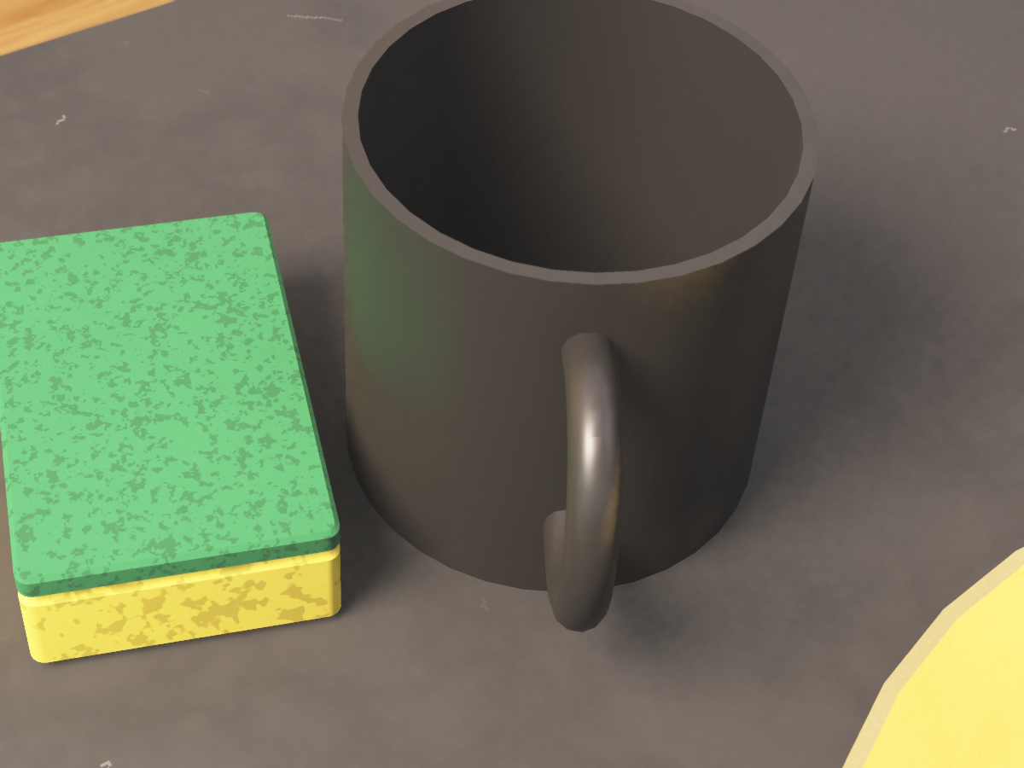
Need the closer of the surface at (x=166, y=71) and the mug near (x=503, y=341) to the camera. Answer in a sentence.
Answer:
Comparing the surface at (x=166, y=71) with the mug near (x=503, y=341), the nearer to the camera is the mug near (x=503, y=341).
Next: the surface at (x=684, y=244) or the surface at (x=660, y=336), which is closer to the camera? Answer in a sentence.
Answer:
Between the surface at (x=684, y=244) and the surface at (x=660, y=336), the one that comes first in depth is the surface at (x=660, y=336).
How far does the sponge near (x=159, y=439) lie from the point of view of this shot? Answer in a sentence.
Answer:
From where the picture was taken, the sponge near (x=159, y=439) is about 0.393 m away.
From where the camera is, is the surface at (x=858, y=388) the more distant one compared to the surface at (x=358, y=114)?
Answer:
Yep.
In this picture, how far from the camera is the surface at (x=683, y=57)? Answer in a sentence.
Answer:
From where the picture was taken, the surface at (x=683, y=57) is about 0.408 m away.
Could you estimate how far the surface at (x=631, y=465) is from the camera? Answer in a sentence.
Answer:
The distance from the camera to the surface at (x=631, y=465) is 0.382 m.
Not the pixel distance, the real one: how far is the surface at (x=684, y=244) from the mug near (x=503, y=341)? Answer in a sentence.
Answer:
A string stretched from the surface at (x=684, y=244) to the mug near (x=503, y=341) would measure 0.096 m.
